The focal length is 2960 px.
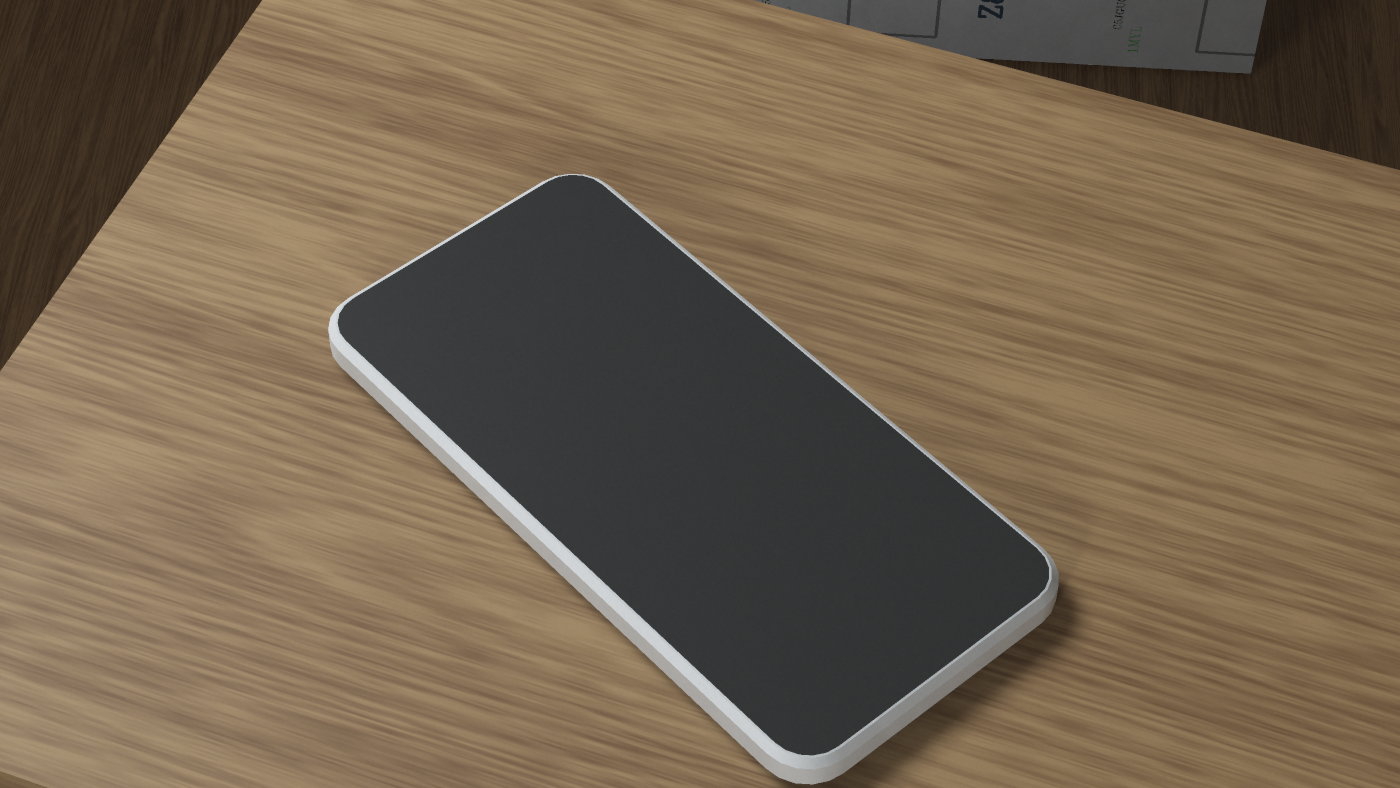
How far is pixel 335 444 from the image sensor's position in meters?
0.60

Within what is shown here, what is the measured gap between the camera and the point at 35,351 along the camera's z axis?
0.61 metres

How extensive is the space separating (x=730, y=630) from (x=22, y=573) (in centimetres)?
13.9

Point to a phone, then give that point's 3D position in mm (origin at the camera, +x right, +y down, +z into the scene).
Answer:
(696, 474), at (-1, 16, 584)

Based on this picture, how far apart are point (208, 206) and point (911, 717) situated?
7.79 inches

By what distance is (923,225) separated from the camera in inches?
25.21

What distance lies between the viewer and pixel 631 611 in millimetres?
562

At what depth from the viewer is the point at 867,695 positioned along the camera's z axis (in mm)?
550

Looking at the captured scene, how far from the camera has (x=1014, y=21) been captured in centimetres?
280.9

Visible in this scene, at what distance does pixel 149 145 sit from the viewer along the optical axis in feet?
9.05

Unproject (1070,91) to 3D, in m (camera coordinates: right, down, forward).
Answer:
(0.084, -0.068, 0.669)

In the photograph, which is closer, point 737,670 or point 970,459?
point 737,670

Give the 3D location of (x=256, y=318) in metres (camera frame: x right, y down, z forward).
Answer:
(-0.093, -0.016, 0.620)

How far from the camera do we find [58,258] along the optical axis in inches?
104.80

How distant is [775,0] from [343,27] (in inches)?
84.85

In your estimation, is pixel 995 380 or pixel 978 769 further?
pixel 995 380

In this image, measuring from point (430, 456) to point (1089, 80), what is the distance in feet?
7.55
